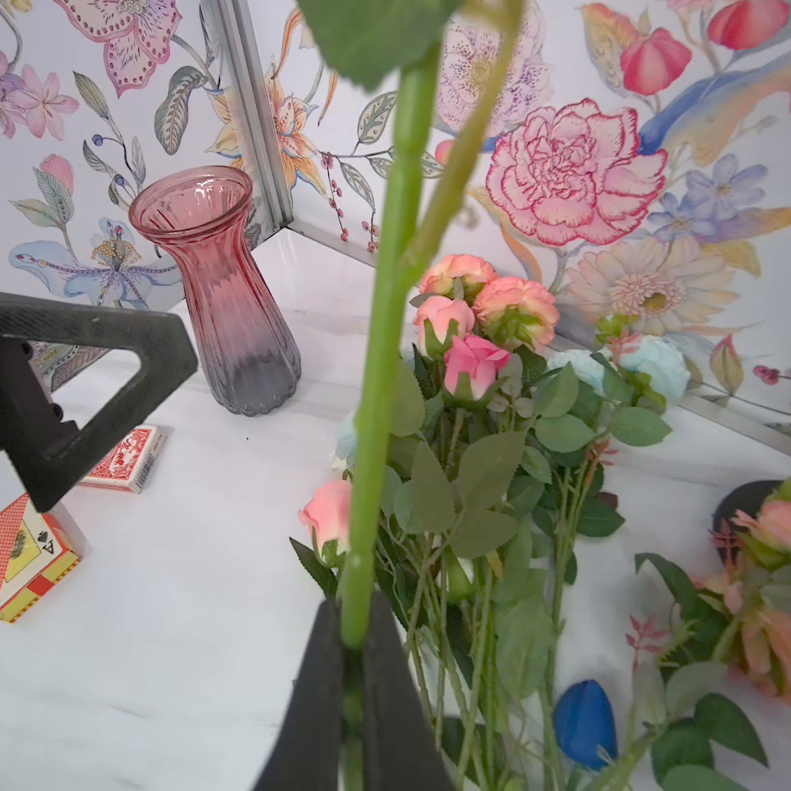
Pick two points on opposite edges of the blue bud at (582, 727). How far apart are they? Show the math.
Real size ≈ 3.4 cm
Opposite edges: (555, 733), (613, 721)
Apparent size = √((613 − 555)² + (733 − 721)²) = 59 px
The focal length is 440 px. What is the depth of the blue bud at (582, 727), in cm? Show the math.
Depth = focal length × real size ÷ apparent size = 440 × 3.4 ÷ 59 = 25.4 cm
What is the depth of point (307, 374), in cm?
51.2
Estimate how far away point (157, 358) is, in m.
0.118
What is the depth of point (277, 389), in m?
0.470
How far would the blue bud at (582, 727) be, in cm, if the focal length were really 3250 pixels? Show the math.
Depth = focal length × real size ÷ apparent size = 3250 × 3.4 ÷ 59 = 187.3 cm
